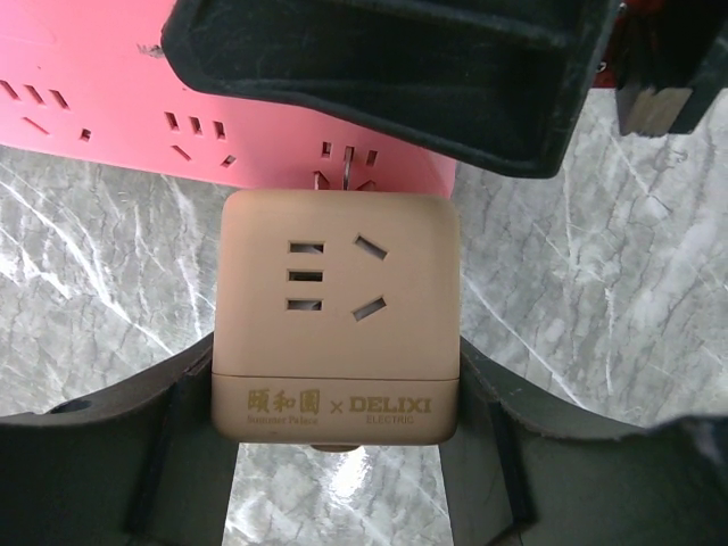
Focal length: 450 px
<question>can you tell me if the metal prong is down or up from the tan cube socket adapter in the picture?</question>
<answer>up</answer>
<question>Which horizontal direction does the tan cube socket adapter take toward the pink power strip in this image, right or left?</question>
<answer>left</answer>
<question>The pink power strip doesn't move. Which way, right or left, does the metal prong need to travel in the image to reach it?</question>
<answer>left</answer>
